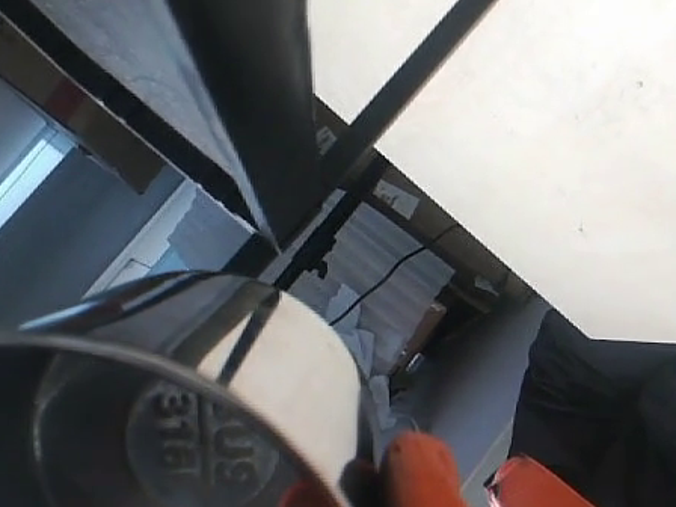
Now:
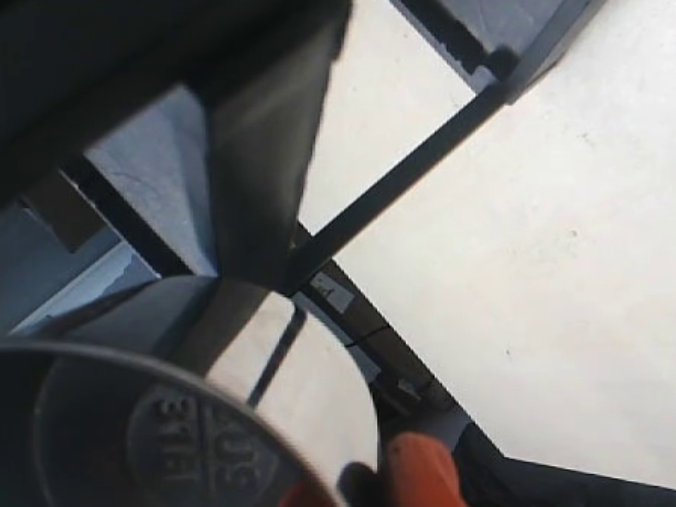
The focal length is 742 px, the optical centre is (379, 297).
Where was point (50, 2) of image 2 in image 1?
out of view
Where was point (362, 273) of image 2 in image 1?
[421, 171]
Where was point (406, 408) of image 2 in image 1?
[485, 305]
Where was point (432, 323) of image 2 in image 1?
[498, 210]
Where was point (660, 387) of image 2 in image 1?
out of view
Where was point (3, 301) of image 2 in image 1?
[87, 249]
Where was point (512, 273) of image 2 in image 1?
[576, 142]
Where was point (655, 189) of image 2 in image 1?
out of view
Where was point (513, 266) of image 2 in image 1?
[576, 133]
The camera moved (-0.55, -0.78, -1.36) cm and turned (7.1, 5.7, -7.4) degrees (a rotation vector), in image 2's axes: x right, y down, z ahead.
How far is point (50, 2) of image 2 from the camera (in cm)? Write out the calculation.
In image 1: out of view, so can't triangulate
Depth ≈ 6.4 cm
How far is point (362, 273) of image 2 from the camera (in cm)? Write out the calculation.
In image 1: (421, 171)
Lens distortion: small
With the camera's turn undone = (421, 171) rotated by (-7.1, -5.7, 7.4) degrees = (357, 266)
Parallax in y = 266 - 273 = -7 px, too small to triangulate
Depth ≈ 67.1 cm
